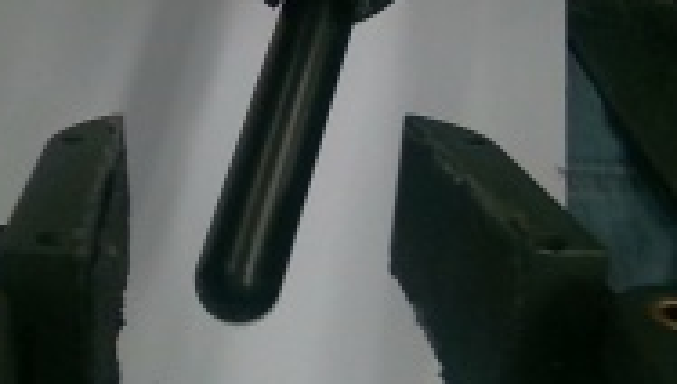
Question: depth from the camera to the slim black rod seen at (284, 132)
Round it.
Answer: It's 5 inches away.

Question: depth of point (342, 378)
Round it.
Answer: It's 8 inches away.

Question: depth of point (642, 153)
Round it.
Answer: It's 13 inches away.

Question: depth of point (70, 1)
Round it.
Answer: It's 9 inches away.

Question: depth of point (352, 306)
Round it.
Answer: It's 8 inches away.

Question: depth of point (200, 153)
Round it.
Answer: It's 8 inches away.

